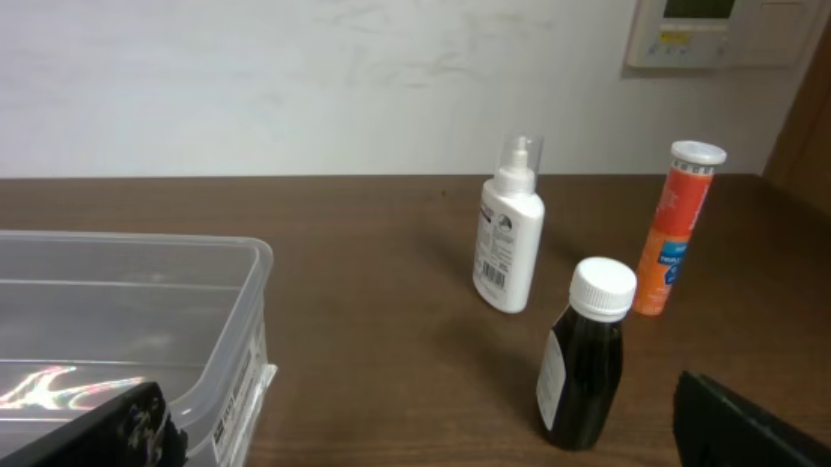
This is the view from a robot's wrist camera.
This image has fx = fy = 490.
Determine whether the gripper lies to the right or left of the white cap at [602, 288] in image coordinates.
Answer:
Left.
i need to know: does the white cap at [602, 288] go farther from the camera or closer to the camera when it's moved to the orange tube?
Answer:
Farther.
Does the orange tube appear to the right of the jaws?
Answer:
Yes.
